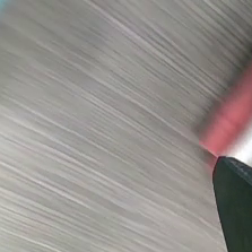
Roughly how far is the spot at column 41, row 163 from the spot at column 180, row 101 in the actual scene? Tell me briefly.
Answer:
Just about 8.7 cm.
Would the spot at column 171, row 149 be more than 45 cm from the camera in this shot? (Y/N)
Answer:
N
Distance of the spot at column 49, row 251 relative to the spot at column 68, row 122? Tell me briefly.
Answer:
roughly 7.9 cm
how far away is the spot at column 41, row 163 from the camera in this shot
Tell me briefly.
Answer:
Somewhere near 23.7 cm.
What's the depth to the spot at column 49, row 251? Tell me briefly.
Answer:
About 25.7 cm from the camera.
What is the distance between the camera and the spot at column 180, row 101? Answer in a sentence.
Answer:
Its depth is about 25.8 cm.
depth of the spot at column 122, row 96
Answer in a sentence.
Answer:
The spot at column 122, row 96 sits about 24.3 cm away.
